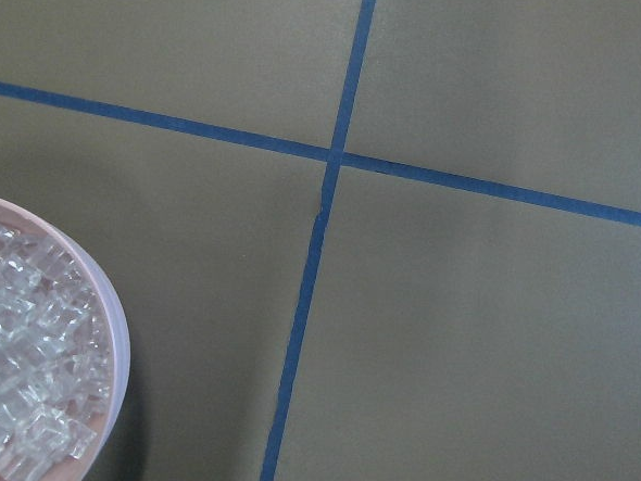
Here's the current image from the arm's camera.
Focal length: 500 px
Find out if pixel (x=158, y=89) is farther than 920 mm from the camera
no

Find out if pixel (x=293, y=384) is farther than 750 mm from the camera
no

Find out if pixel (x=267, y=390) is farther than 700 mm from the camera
no

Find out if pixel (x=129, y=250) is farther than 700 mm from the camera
no

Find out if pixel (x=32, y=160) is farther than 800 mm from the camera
no

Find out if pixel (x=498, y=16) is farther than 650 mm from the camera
no

